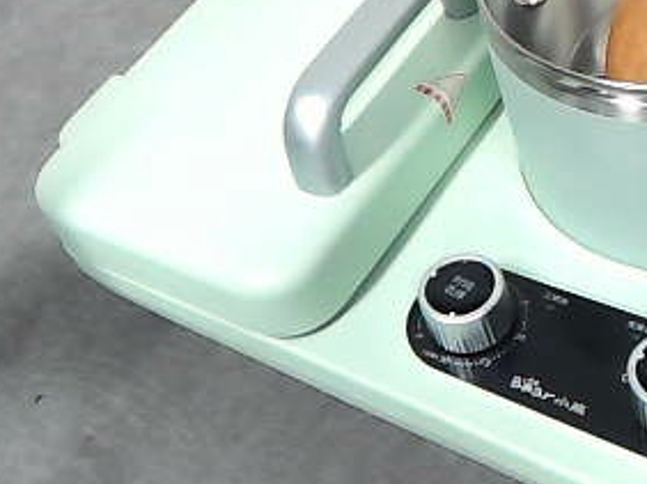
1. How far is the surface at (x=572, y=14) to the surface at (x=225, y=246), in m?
Looks like 0.160 metres.
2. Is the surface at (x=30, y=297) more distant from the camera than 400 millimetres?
Yes.
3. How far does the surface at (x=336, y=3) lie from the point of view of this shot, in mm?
I'd say 489 millimetres.
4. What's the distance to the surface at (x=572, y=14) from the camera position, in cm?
Approximately 38.4 centimetres.
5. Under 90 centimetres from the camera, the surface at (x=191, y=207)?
Yes.
